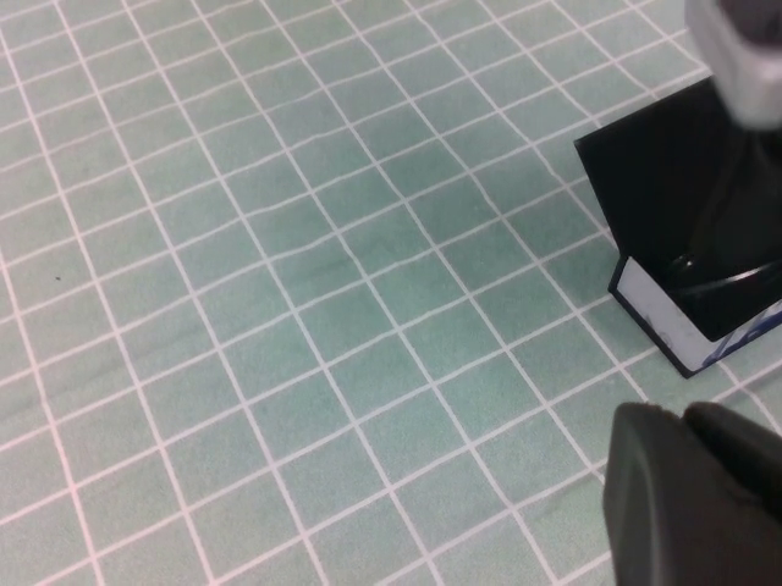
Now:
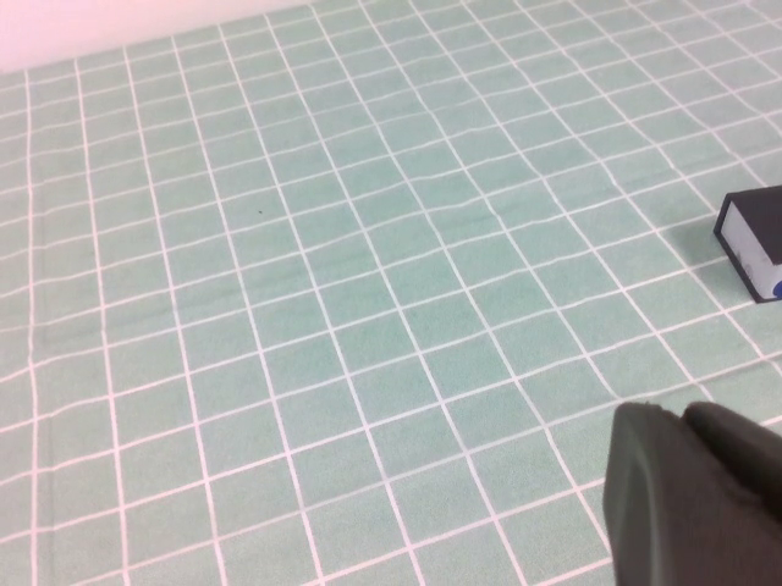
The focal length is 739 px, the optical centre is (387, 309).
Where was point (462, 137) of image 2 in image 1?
[305, 147]
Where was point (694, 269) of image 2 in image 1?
[583, 311]
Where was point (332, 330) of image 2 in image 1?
[163, 445]
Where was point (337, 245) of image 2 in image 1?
[161, 319]
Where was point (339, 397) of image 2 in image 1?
[176, 544]
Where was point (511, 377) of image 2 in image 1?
[385, 488]
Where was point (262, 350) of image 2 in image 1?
[74, 486]
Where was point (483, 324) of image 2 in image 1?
[347, 415]
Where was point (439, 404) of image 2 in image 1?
[301, 539]
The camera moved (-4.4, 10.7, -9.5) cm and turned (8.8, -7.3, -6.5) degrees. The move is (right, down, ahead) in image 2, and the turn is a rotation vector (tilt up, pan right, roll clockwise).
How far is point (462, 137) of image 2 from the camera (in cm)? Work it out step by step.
Same point in image 1: (305, 147)
Lens distortion: small
Corrected for the turn = (305, 147) rotated by (-8.8, 7.3, 6.5) degrees = (412, 261)
Disparity in y = 261 − 137 = 124 px
Pixels from centre = 261 − 309 = -48 px
Depth = (focal length × move down − pixels from centre × move ahead) / disparity = (739 × 10.7 − (-48) × (-9.5)) / 124 = (7907.3 − 456) / 124 = 7451.3 / 124 = 60.1 cm
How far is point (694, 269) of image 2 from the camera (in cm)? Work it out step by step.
Same point in image 1: (583, 311)
Lens distortion: small
Corrected for the turn = (583, 311) rotated by (-8.8, 7.3, 6.5) degrees = (683, 457)
Disparity in y = 457 − 269 = 188 px
Pixels from centre = 457 − 309 = 148 px
Depth = (focal length × move down − pixels from centre × move ahead) / disparity = (739 × 10.7 − 148 × (-9.5)) / 188 = (7907.3 − (-1406)) / 188 = 9313.3 / 188 = 49.5 cm
